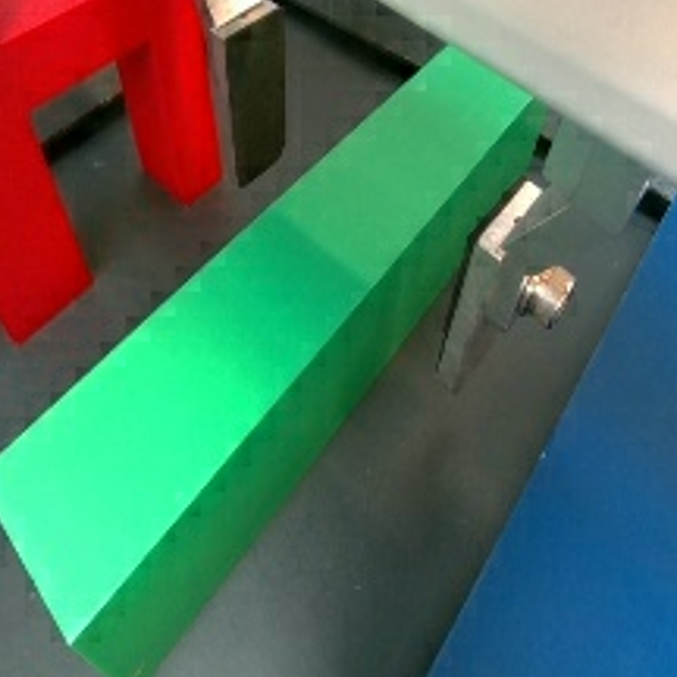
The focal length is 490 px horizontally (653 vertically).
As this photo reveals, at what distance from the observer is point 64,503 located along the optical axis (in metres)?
0.095

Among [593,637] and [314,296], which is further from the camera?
[314,296]

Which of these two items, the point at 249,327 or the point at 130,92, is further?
the point at 130,92

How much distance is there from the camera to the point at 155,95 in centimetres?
16.9

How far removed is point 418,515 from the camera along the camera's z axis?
13.6 centimetres

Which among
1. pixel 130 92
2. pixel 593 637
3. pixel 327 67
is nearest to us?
pixel 593 637

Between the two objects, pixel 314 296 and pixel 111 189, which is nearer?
pixel 314 296

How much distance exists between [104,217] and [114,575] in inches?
5.27

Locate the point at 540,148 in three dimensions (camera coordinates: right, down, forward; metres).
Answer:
(0.087, -0.061, 0.214)

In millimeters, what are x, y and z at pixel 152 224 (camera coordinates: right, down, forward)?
(-73, -34, 190)

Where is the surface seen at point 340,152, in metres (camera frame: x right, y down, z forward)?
(0.000, -0.043, 0.153)

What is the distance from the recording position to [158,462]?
10.1cm

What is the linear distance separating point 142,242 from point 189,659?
117 mm

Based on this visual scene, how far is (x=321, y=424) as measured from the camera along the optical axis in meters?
0.136

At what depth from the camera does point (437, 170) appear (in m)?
0.150

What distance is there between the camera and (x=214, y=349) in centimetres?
11.5

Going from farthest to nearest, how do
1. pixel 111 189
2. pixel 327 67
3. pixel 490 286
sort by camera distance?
pixel 327 67 → pixel 111 189 → pixel 490 286

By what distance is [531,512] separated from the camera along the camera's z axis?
3.84 inches

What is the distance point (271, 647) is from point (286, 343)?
5.6 cm

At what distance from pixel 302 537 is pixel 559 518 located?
0.065 metres

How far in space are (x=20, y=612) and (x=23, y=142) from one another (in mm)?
96

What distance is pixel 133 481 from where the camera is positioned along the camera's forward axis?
0.098m

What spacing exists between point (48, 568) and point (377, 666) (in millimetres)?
75
